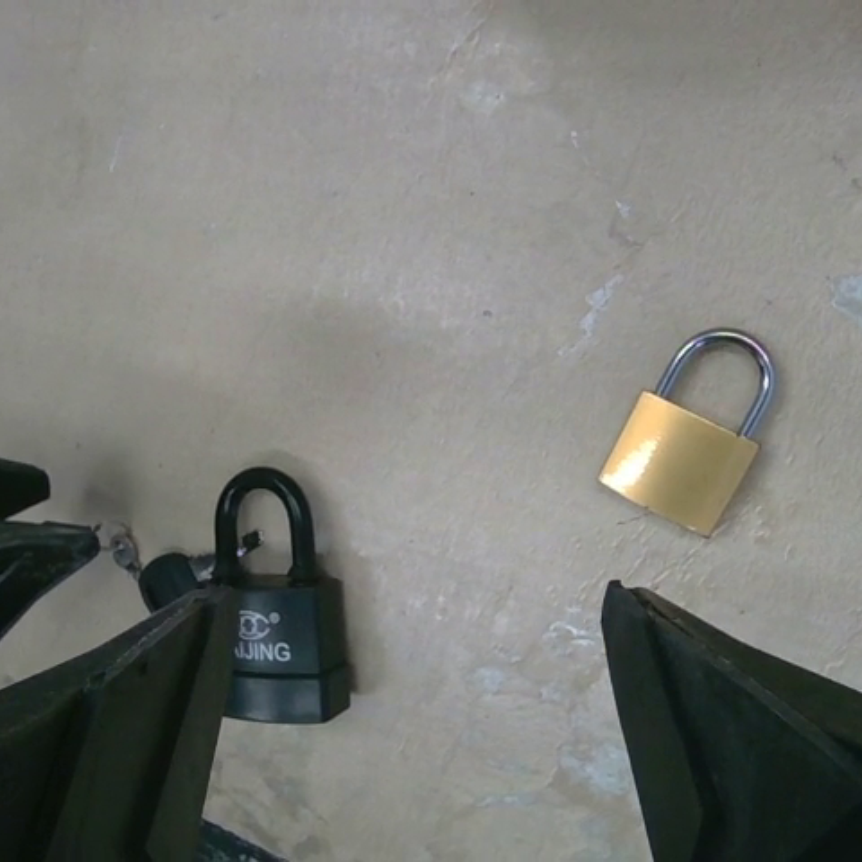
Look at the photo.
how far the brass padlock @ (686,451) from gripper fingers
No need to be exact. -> 11 centimeters.
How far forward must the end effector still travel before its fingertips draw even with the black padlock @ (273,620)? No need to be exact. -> 6 centimeters.
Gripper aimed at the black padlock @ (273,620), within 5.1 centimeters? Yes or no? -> No.
